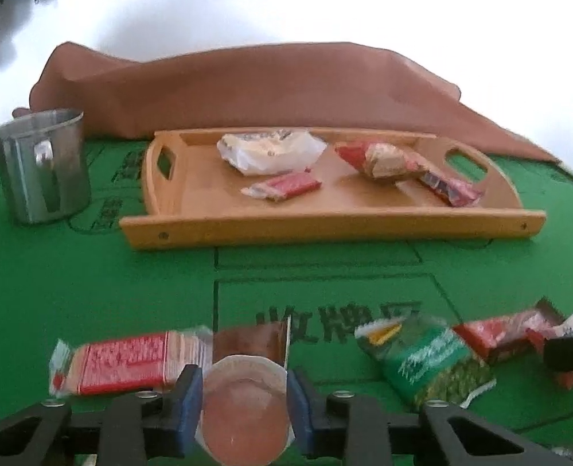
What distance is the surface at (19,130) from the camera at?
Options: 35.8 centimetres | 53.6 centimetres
35.8 centimetres
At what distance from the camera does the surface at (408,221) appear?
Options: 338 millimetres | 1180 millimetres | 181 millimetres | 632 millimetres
338 millimetres
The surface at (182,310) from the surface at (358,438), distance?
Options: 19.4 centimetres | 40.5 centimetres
19.4 centimetres
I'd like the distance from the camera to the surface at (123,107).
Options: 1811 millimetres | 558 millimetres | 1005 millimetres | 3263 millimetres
558 millimetres
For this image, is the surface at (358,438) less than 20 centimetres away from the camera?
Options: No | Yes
Yes
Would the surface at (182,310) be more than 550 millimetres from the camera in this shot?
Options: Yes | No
No
